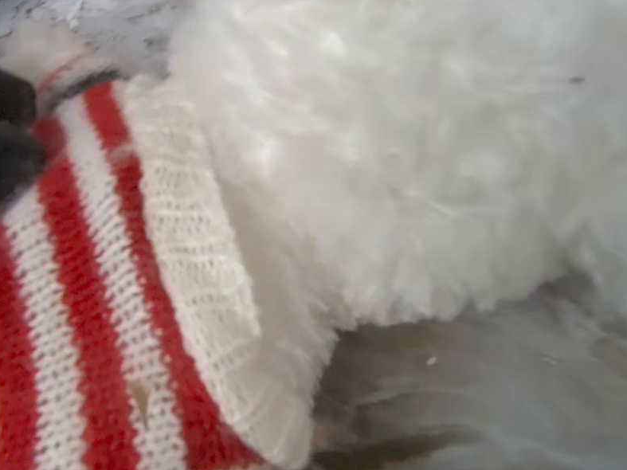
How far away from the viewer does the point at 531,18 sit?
0.117 m

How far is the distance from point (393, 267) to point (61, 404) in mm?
75

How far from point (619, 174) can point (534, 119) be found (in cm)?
2.3

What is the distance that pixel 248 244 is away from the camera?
110mm

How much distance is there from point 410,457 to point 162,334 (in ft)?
0.282

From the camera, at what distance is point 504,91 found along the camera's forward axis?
119mm

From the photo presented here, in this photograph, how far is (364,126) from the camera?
0.120 metres

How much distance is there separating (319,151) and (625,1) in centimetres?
6.0

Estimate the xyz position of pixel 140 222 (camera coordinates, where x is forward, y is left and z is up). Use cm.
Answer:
(10.1, 3.4, 0.2)

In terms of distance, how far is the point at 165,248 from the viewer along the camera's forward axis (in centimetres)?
10.0

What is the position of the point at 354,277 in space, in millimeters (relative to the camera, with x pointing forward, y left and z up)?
(125, -8, -9)

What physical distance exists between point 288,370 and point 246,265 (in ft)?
0.070

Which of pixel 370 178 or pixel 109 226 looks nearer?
pixel 109 226

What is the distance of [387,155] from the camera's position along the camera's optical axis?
4.76 inches

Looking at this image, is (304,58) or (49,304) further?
(304,58)

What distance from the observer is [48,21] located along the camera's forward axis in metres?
0.294

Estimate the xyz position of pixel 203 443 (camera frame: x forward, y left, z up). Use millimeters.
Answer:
(93, 20, -35)

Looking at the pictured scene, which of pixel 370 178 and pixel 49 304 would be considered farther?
pixel 370 178

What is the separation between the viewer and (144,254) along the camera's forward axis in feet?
0.326

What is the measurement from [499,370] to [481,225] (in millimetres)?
50

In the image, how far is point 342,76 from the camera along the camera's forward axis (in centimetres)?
11.8
